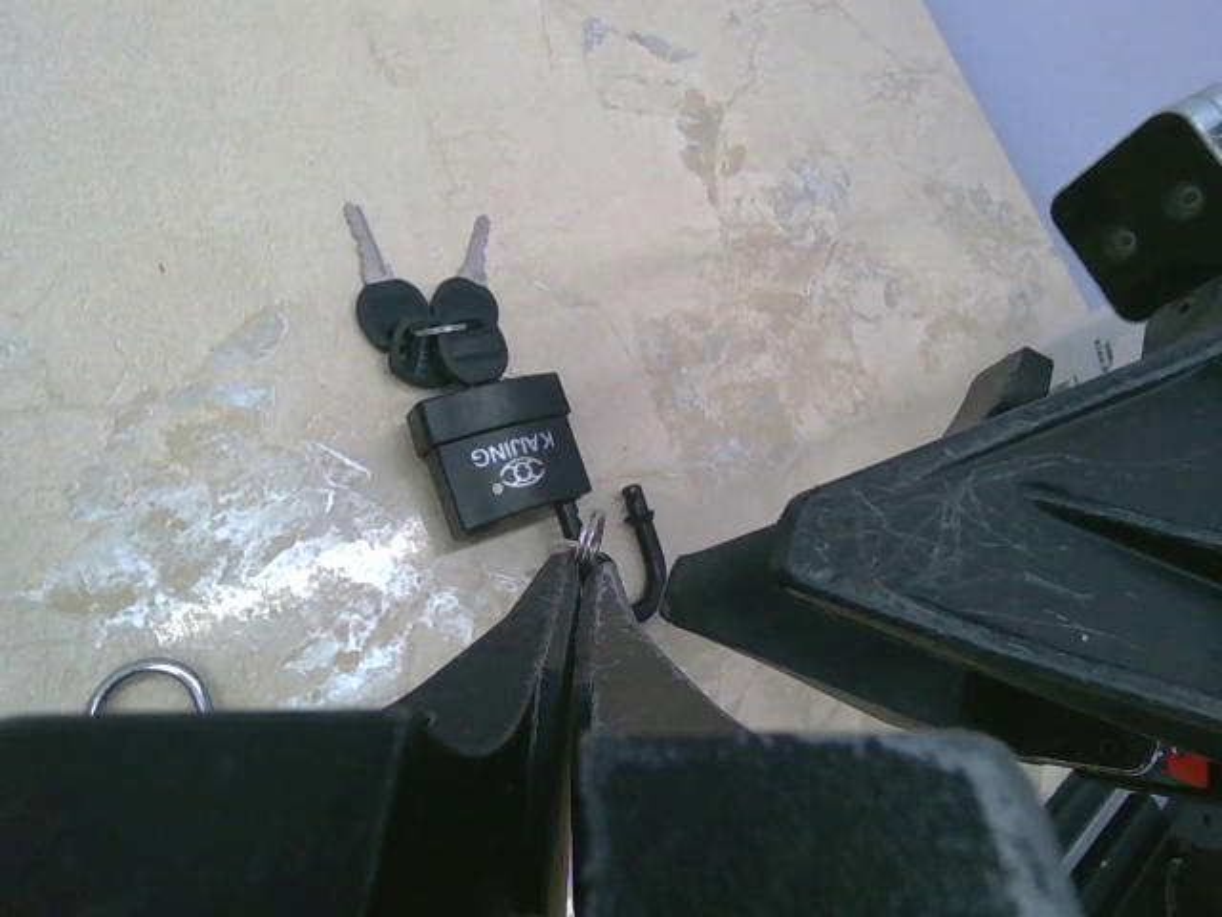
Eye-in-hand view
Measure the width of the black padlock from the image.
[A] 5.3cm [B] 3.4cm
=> A
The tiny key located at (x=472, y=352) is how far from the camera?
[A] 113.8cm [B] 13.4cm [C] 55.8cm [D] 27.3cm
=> D
